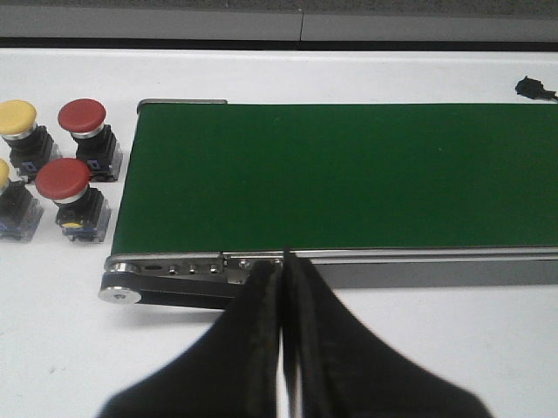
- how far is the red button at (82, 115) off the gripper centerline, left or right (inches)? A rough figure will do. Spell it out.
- Left six inches
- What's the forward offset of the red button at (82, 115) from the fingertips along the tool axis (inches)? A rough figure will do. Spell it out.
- Eleven inches
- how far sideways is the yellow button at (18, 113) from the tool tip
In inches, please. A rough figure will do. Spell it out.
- Left nine inches
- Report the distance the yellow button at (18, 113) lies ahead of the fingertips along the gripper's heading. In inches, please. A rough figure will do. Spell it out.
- Eleven inches
